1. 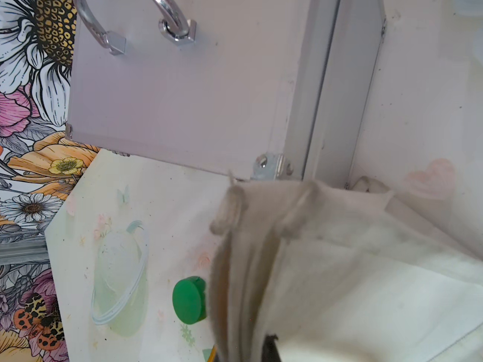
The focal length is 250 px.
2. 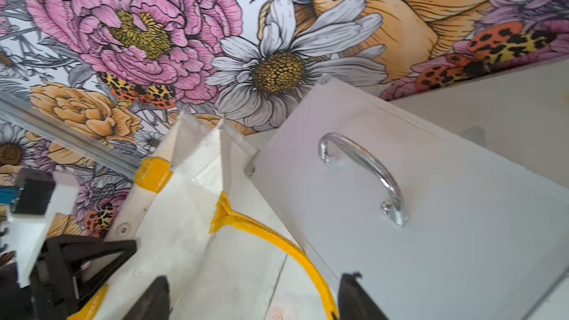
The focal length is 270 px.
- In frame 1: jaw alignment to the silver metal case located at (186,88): left: 4 cm / up: 8 cm
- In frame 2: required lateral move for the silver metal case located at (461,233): right
